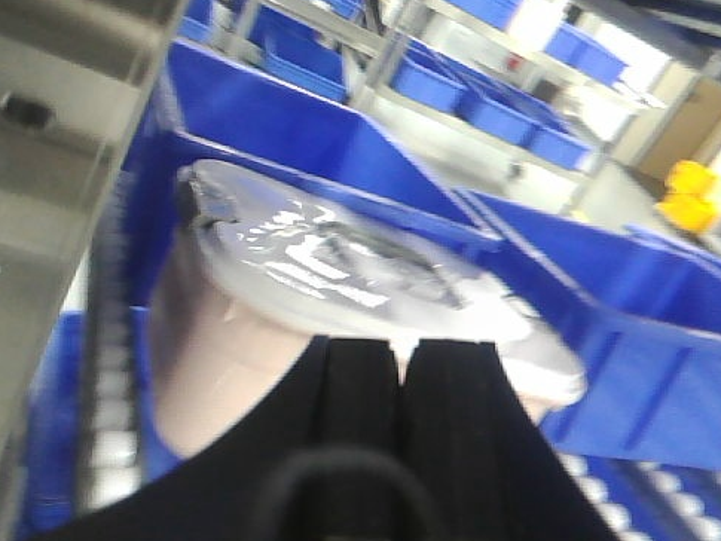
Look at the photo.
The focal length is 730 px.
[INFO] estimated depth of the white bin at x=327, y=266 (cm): 50
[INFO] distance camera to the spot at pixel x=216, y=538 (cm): 7
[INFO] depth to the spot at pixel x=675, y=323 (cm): 114
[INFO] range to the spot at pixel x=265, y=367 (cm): 45
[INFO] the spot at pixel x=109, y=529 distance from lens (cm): 7
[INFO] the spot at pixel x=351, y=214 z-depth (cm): 64
